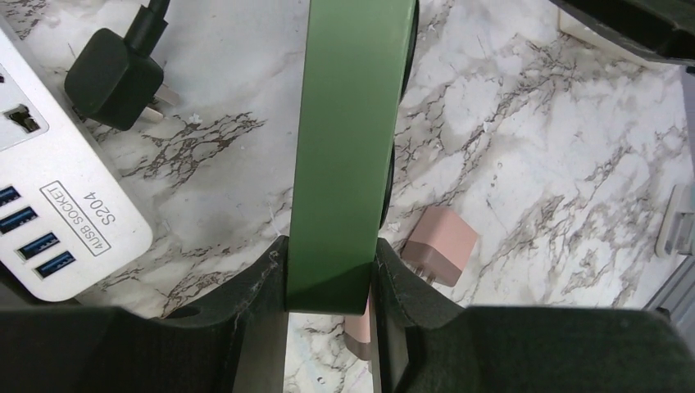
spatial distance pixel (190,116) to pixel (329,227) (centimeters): 12.1
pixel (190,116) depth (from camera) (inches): 7.5
